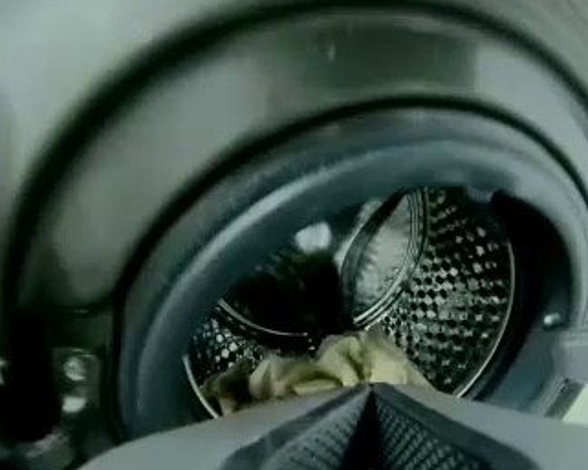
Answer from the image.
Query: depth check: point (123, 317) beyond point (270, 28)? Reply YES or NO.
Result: YES
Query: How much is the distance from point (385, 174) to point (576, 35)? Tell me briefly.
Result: Point (385, 174) and point (576, 35) sit about 0.125m from each other.
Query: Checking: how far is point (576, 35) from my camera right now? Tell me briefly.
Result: The estimated depth of point (576, 35) from the camera is 0.070m.
